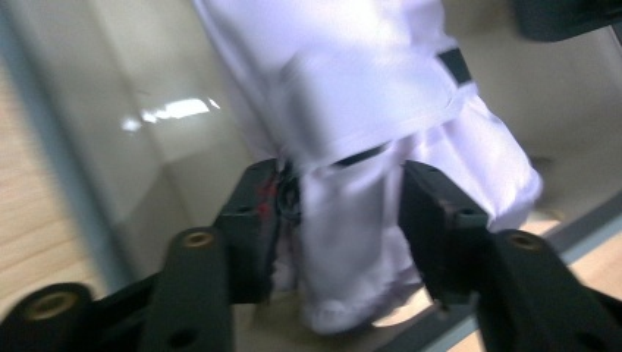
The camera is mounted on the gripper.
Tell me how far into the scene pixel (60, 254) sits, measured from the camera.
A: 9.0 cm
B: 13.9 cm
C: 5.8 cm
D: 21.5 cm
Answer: B
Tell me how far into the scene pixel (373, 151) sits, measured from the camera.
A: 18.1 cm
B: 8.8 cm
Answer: B
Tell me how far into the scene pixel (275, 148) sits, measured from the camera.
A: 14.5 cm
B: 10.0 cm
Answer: B
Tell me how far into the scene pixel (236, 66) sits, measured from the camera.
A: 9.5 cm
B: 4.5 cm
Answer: A
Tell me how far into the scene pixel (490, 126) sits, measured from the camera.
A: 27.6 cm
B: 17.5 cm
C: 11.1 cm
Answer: C
